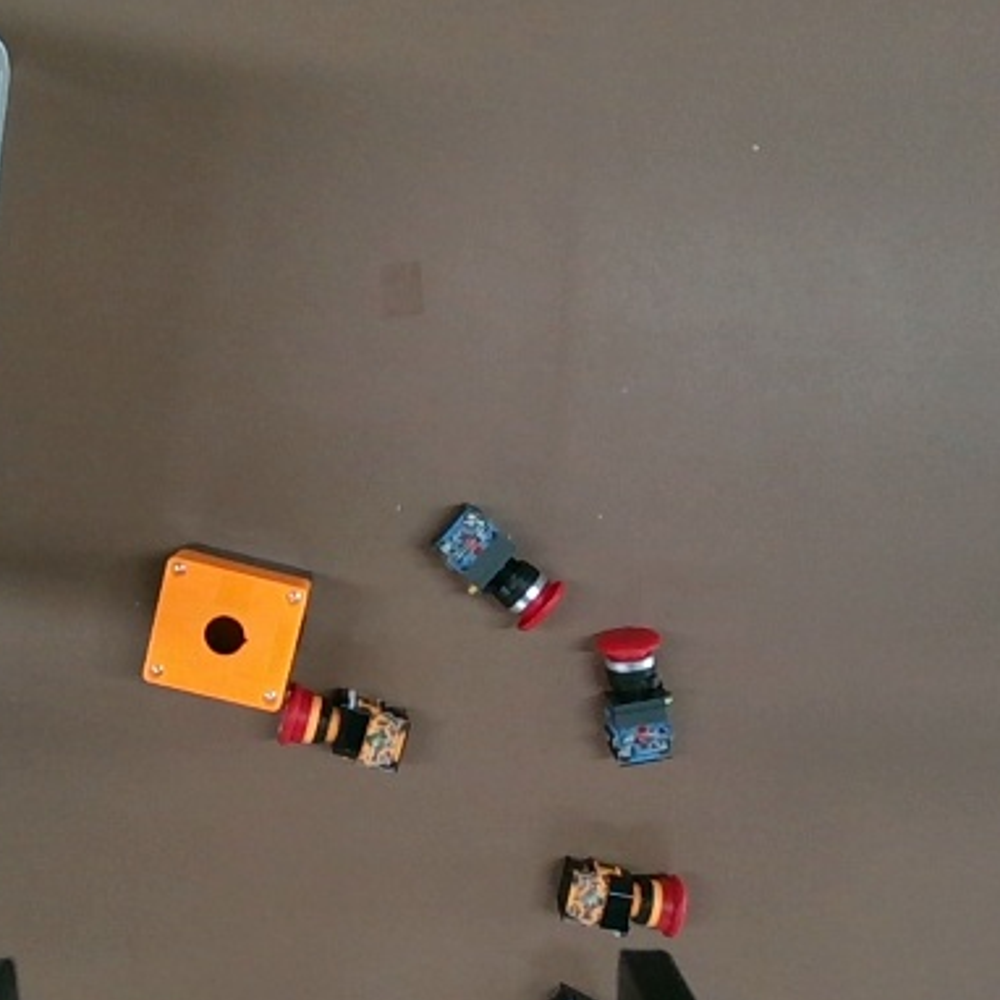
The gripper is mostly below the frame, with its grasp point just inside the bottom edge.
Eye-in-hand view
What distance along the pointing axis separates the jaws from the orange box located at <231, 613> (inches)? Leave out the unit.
15.4
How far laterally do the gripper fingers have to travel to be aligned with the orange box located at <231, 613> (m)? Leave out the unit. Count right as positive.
-0.075
